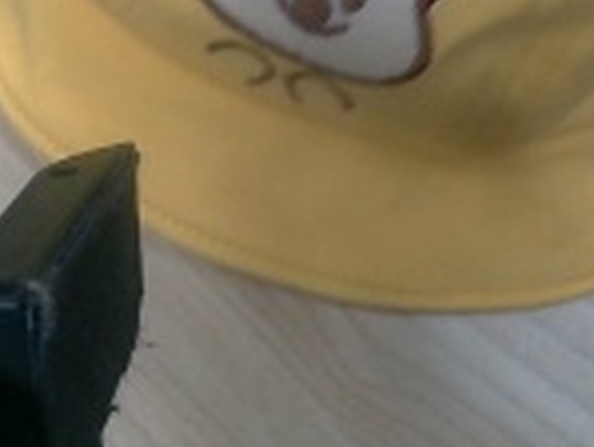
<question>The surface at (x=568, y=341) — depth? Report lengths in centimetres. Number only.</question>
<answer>21.2</answer>
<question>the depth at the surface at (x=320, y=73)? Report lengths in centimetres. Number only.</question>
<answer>15.7</answer>
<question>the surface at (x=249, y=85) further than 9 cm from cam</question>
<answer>yes</answer>
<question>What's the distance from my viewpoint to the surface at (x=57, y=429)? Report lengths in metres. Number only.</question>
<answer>0.073</answer>
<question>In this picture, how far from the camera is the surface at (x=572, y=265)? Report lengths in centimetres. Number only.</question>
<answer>20.8</answer>
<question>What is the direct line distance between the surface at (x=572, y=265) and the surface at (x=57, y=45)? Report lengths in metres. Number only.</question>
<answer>0.129</answer>
